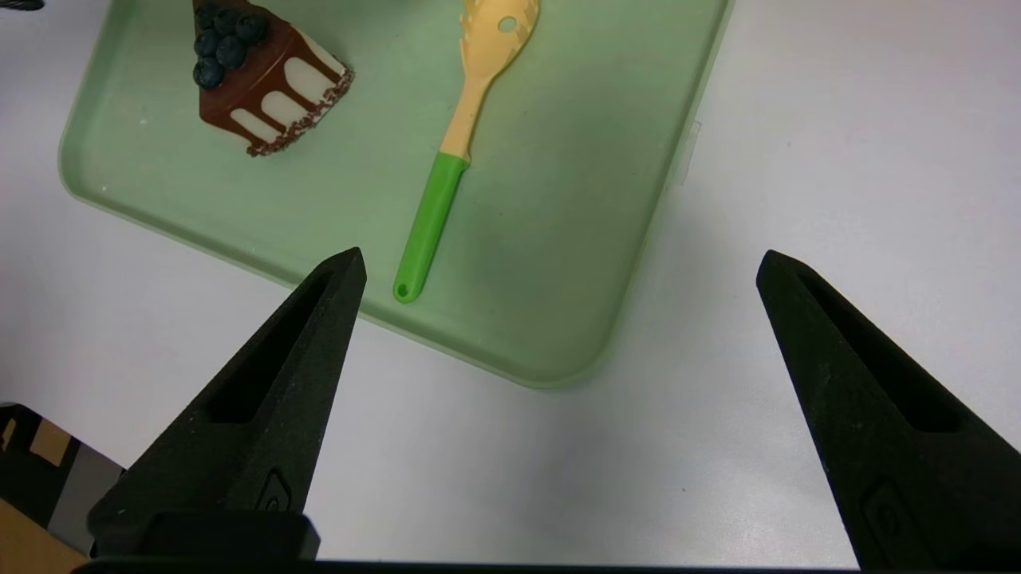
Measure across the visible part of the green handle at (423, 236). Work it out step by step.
Actual size ≈ 7.7 cm
Opposite edges: (400, 301), (454, 156)
Size in the image = √((454 − 400)² + (301 − 156)²) = 155 px
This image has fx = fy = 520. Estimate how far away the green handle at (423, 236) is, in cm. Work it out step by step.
Distance from the camera = focal length × actual size ÷ size in the image = 520 × 7.7 ÷ 155 = 25.8 cm
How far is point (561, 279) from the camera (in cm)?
24.7
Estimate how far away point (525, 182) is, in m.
0.26
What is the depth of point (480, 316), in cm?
25.6
